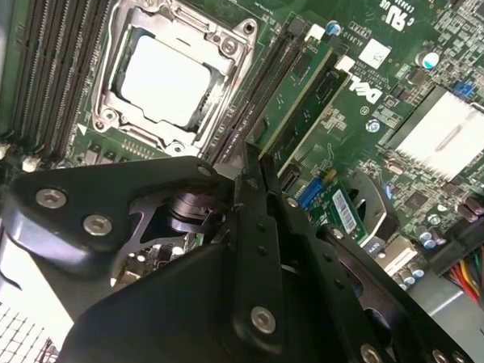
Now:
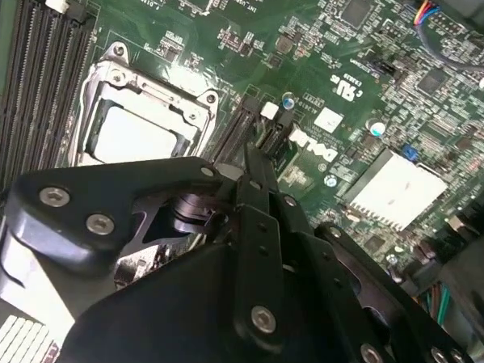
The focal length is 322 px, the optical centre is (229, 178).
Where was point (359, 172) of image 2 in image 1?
[405, 116]
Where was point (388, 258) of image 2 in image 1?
[429, 218]
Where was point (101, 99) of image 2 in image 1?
[131, 28]
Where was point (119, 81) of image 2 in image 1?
[152, 5]
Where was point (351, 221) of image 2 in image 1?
[392, 173]
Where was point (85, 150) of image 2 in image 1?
[110, 89]
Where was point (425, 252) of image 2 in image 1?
[473, 209]
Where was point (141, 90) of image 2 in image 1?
[175, 17]
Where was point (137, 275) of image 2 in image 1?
hidden
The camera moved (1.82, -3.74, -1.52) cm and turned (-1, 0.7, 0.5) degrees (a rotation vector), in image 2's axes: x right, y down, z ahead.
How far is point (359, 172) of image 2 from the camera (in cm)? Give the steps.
Match in image 1: (405, 116)
Lens distortion: small
Corrected for the turn = (405, 116) rotated by (1, -0.7, -0.5) degrees = (400, 109)
Shift in y = 109 - 172 = -63 px
Pixels from centre = 109 - 178 = -69 px
Depth = (focal length × move down - pixels from centre × move ahead) / shift = (322 × (-3.74) - (-69) × (-1.52)) / (-63) = (-1204.28 - 104.88) / (-63) = -1309.16 / (-63) = 20.8 cm
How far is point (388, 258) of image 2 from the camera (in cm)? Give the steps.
Match in image 1: (429, 218)
Lens distortion: small
Corrected for the turn = (429, 218) rotated by (1, -0.7, -0.5) degrees = (424, 210)
Shift in y = 210 - 258 = -48 px
Pixels from centre = 210 - 178 = 32 px
Depth = (focal length × move down - pixels from centre × move ahead) / shift = (322 × (-3.74) - 32 × (-1.52)) / (-48) = (-1204.28 - (-48.64)) / (-48) = -1155.64 / (-48) = 24.1 cm
